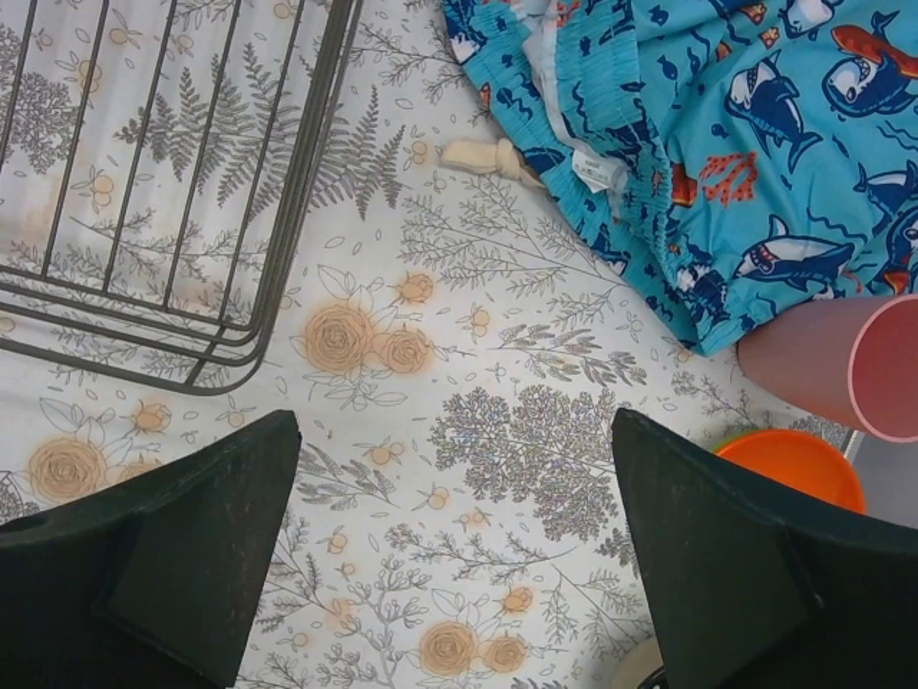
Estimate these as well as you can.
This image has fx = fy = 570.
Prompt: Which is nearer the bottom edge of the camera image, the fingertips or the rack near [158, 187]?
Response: the fingertips

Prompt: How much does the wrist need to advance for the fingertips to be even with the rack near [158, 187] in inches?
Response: 7.5 inches

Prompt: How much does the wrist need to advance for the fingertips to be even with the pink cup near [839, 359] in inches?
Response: 4.2 inches

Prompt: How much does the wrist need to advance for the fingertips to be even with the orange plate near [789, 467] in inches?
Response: 4.3 inches

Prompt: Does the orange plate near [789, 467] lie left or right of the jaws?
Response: right

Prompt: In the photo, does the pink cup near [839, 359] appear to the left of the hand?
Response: no

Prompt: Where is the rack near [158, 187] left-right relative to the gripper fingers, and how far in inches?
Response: 6.6 inches left

